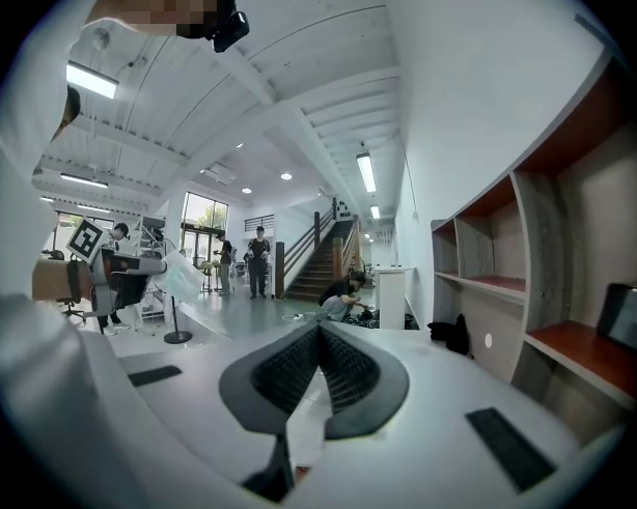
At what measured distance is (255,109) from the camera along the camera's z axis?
1.318 m

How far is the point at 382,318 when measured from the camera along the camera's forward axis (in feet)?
5.545

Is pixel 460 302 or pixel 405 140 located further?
pixel 405 140

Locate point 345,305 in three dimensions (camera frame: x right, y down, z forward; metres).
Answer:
(0.373, 0.696, 2.079)

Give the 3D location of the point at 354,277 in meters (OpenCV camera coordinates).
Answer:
(0.519, 0.334, 2.237)

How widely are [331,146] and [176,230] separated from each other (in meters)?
3.069

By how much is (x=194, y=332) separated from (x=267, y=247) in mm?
2268

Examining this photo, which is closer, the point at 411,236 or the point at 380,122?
the point at 380,122

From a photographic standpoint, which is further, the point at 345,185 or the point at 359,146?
the point at 345,185

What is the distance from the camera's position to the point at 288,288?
380.5 centimetres

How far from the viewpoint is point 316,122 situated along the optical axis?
5.538 feet

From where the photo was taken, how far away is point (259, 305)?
293.9 centimetres

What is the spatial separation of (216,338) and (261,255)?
84.70 inches

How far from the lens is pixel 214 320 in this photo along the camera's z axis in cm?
194.1

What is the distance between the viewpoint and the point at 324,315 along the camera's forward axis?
2.421 meters

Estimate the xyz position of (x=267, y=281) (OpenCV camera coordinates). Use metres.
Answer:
(-1.269, 0.673, 3.770)

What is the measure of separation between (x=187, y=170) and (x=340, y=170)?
9.477ft

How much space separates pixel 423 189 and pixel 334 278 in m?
2.159

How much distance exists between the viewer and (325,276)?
3.849 meters

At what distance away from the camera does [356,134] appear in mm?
1857

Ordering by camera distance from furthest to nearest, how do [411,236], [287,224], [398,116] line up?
1. [287,224]
2. [411,236]
3. [398,116]

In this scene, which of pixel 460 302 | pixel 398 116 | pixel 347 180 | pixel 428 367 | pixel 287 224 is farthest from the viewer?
pixel 287 224

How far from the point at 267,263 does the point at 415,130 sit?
3.595 meters
